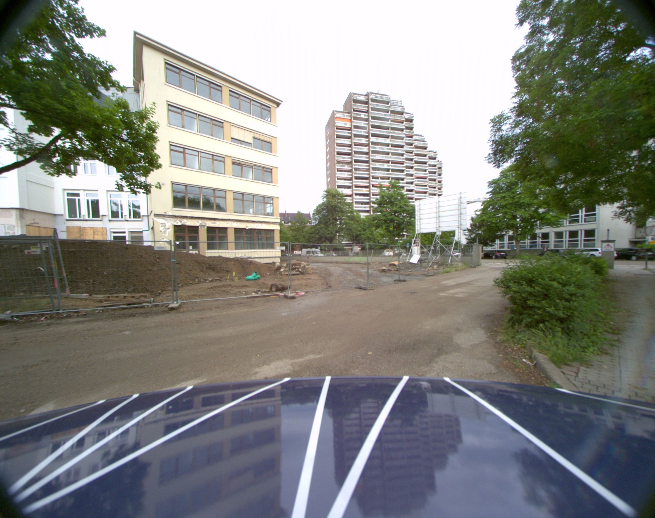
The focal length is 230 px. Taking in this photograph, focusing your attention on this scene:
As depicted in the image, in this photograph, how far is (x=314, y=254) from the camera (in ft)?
147

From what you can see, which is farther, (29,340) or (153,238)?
(153,238)

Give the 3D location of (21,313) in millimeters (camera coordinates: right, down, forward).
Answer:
(-7932, 1325, 5936)

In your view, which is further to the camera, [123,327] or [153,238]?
[153,238]

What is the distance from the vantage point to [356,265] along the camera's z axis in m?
25.1

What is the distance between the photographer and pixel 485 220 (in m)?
40.6

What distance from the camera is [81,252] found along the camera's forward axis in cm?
1002

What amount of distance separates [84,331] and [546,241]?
55329mm

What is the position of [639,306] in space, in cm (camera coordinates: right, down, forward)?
(697, 101, 517)

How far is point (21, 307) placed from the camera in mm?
6013

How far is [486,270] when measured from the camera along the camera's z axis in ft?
52.3

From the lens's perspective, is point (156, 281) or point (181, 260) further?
point (181, 260)

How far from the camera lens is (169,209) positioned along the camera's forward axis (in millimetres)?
22238

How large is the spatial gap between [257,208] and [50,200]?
68.1 feet

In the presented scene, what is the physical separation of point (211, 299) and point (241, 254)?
1913cm

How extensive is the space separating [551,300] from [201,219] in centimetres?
2715

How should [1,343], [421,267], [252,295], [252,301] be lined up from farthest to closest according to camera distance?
[421,267]
[252,295]
[252,301]
[1,343]

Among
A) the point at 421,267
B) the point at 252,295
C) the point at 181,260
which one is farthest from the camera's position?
the point at 421,267

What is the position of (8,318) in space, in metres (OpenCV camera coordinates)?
(-7.97, 1.41, 5.72)

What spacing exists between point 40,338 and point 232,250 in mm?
22249

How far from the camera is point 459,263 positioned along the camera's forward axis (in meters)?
18.5

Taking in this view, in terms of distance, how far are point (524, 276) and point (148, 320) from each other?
842 centimetres

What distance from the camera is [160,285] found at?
1052 cm
